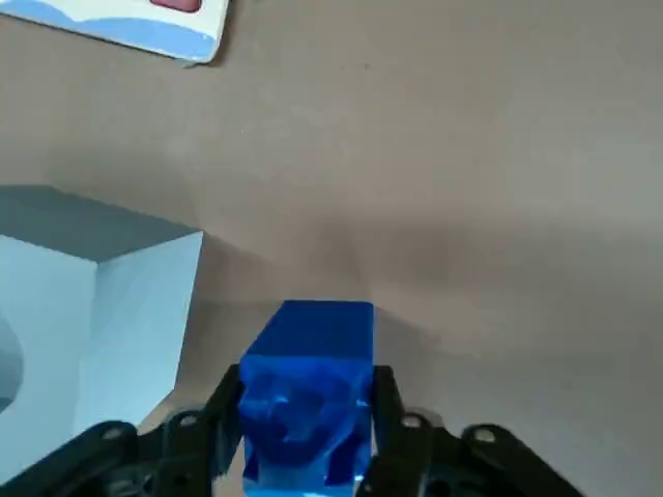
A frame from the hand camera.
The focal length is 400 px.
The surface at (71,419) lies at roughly 13 cm from the camera.
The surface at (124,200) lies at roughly 20 cm from the camera.
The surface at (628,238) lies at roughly 18 cm from the camera.
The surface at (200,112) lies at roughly 19 cm from the camera.
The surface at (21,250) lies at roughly 13 cm from the camera.
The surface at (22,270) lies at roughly 13 cm from the camera.
